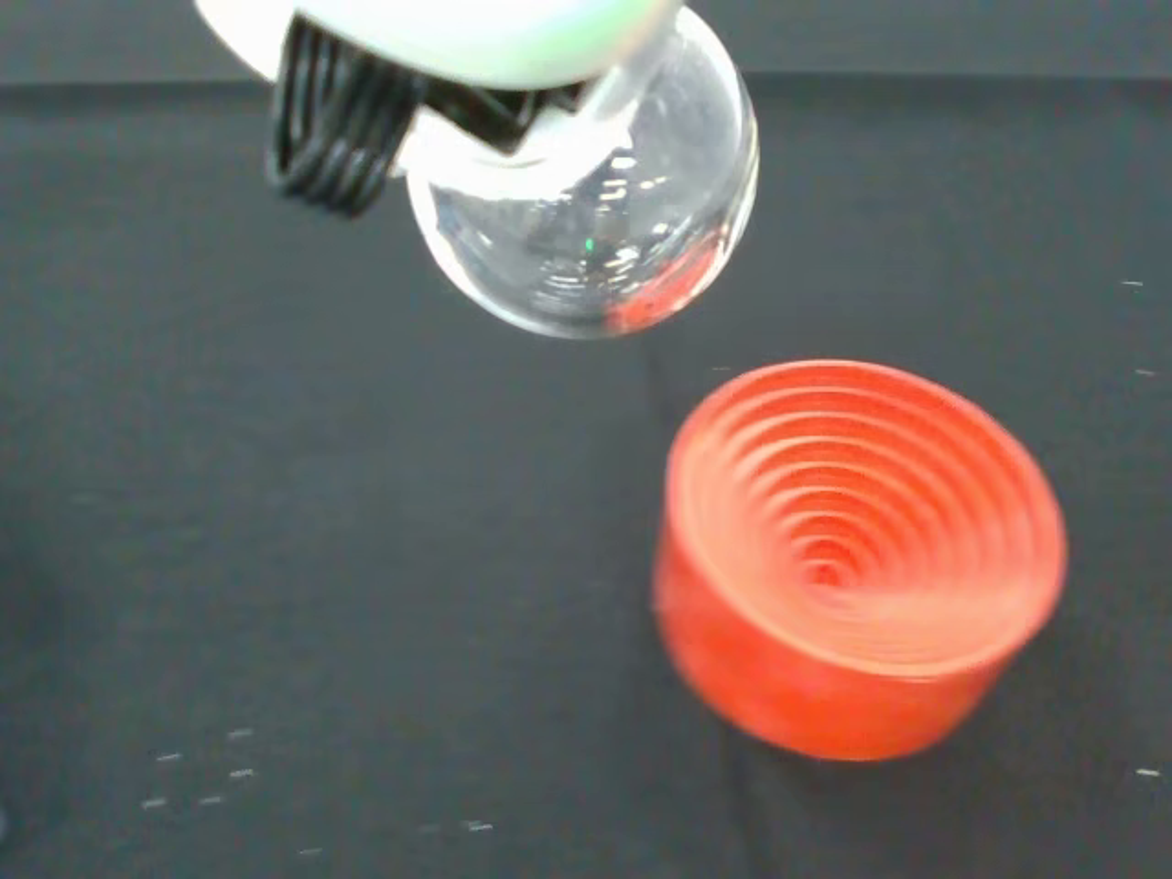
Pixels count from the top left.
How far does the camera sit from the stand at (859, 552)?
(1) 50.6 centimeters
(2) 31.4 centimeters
2
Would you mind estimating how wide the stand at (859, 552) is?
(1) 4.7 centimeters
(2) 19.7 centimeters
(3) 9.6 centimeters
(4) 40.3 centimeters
3
